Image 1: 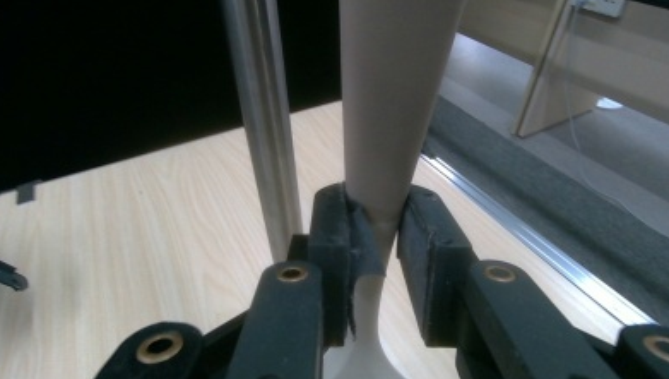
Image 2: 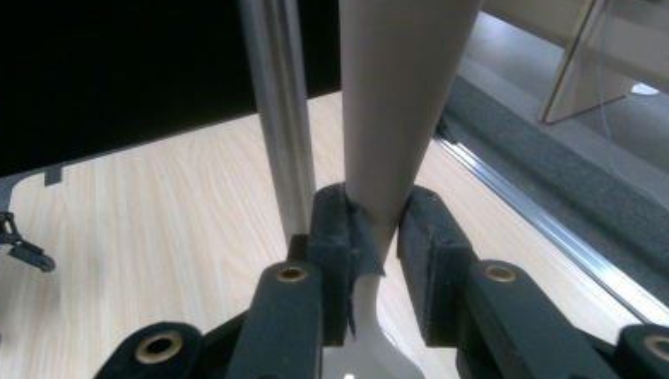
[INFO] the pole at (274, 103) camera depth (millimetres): 127
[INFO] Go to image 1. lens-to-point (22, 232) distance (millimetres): 477
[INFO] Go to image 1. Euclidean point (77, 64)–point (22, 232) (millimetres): 264
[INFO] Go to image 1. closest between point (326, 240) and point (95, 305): point (326, 240)
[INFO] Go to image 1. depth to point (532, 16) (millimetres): 1472
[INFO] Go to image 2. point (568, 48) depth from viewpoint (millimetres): 1451
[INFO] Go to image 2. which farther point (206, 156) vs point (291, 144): point (206, 156)
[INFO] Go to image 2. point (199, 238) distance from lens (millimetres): 455
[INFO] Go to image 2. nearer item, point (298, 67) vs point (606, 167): point (298, 67)
